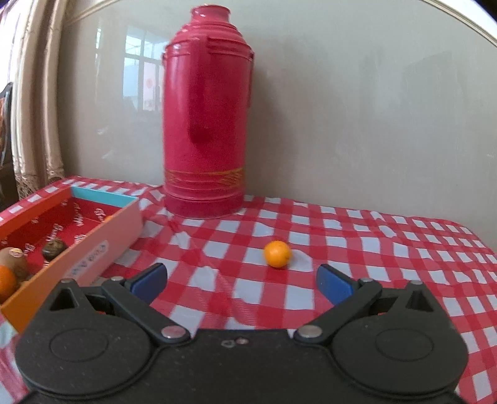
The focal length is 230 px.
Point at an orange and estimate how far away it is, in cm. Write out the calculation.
Location: (276, 251)
Endpoints: (271, 242), (284, 265)
Apparent size = √((284 − 271)² + (265 − 242)²) = 26 px
Physical size ≈ 3.1 cm
Distance = focal length × physical size ÷ apparent size = 230 × 3.1 ÷ 26 = 27.4 cm
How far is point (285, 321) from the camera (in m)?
0.194
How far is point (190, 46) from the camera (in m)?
0.227
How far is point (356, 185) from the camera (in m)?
0.433
